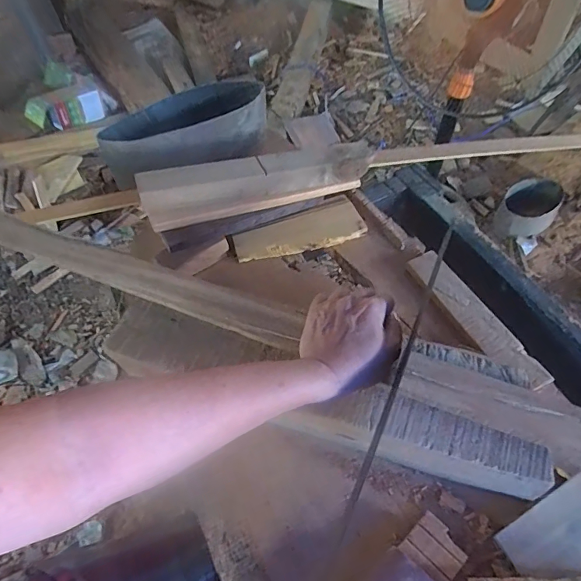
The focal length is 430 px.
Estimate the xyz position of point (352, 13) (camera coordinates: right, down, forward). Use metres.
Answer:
(0.335, -1.498, 2.477)

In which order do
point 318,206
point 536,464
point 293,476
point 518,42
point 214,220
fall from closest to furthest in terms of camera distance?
point 536,464 → point 293,476 → point 214,220 → point 318,206 → point 518,42

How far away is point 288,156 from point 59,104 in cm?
168.2

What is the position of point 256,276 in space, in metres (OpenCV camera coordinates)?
(-0.049, -0.019, 0.617)

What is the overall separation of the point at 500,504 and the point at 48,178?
5.897ft

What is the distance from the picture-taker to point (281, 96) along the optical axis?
1961 mm

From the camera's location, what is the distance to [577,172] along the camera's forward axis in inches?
62.40

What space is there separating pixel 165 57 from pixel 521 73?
168.0cm

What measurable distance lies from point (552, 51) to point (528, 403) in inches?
79.60

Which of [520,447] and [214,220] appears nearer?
[520,447]

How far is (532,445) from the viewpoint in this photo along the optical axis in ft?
1.222

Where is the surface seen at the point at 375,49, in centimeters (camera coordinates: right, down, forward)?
(40.6, -115.1, 218.0)

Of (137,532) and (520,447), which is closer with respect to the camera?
(520,447)

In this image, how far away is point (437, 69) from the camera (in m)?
2.172

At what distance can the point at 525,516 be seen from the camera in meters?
0.398

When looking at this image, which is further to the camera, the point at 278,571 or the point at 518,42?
the point at 518,42

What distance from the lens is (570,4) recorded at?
69.47 inches

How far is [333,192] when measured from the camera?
66.9 cm

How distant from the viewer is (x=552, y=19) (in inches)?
73.90

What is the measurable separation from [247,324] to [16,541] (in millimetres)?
268

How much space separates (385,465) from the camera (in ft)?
1.477

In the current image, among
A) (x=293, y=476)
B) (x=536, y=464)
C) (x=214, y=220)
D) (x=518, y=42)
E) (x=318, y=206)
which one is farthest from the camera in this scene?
(x=518, y=42)

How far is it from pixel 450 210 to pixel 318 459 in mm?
445
